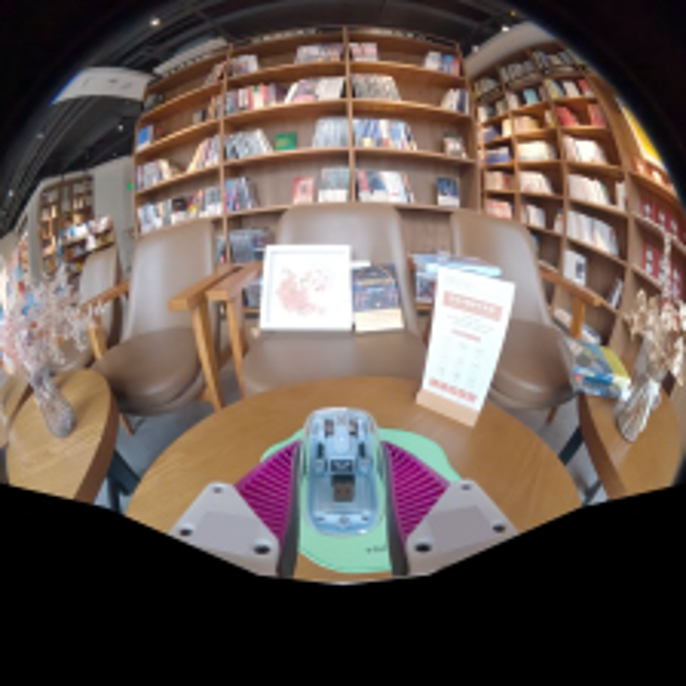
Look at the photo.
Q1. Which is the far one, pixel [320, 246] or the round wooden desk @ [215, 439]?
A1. pixel [320, 246]

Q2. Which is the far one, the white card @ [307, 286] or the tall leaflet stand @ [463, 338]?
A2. white card

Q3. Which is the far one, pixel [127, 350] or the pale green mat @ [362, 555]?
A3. pixel [127, 350]

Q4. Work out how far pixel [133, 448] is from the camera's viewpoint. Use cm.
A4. 85.3

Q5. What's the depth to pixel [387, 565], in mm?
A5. 194

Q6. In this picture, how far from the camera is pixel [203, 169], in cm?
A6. 138.1

